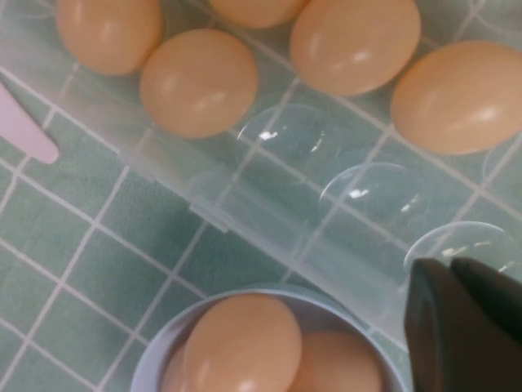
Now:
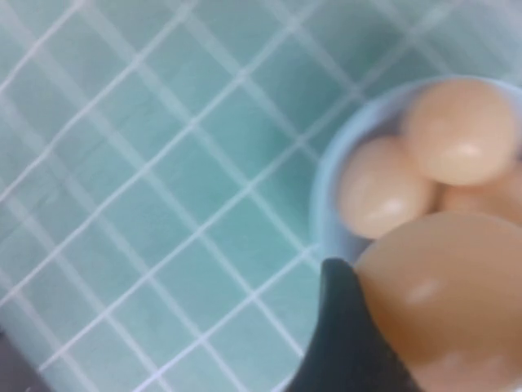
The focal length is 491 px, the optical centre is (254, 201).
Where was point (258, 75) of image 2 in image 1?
[75, 280]
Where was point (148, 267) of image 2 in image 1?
out of view
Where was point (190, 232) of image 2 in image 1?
out of view
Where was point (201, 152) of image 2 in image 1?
[47, 363]
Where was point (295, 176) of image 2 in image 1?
hidden
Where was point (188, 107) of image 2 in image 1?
[21, 323]
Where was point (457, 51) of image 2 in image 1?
[253, 219]
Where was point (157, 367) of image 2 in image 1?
out of view
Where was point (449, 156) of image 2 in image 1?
out of view
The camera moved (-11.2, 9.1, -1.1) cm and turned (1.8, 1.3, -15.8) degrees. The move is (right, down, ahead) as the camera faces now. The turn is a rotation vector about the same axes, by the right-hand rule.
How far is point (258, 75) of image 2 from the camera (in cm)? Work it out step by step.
In image 1: (75, 280)
Lens distortion: small
With the camera's turn undone = (75, 280) rotated by (-1.8, -1.3, 15.8) degrees = (45, 242)
Parallax in x = 45 - 258 = -213 px
Pixels from centre = 45 - 254 = -209 px
Depth = (focal length * move right - pixels from centre * move ahead) / parallax = (491 * (-11.2) - (-209) * (-1.1)) / (-213) = (-5499.2 - 229.9) / (-213) = -5729.1 / (-213) = 26.9 cm
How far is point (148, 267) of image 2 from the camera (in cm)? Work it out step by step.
In image 1: out of view, so can't triangulate
Estimated depth ≈ 29.2 cm
